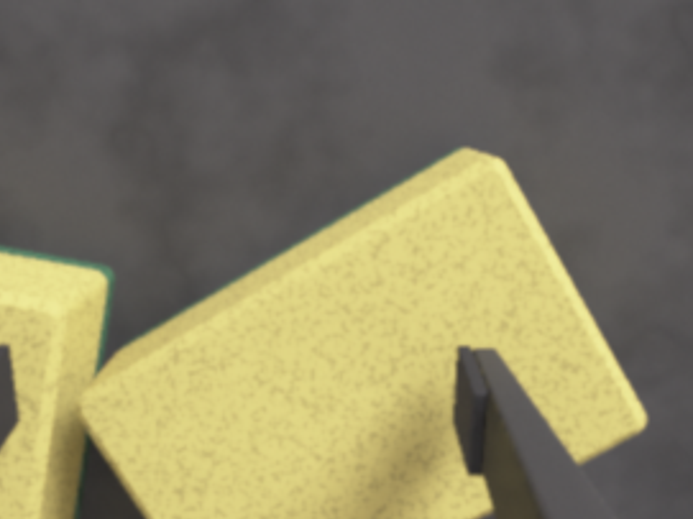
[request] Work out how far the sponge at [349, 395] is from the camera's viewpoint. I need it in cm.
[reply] 16.1 cm or so.
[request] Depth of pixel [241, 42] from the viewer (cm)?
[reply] 18.8 cm.
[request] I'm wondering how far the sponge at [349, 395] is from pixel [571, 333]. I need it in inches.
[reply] Close to 1.7 in.
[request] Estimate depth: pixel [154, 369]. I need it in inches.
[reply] 6.3 in.
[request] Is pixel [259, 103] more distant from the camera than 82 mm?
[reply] yes
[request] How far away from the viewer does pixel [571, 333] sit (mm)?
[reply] About 160 mm from the camera.
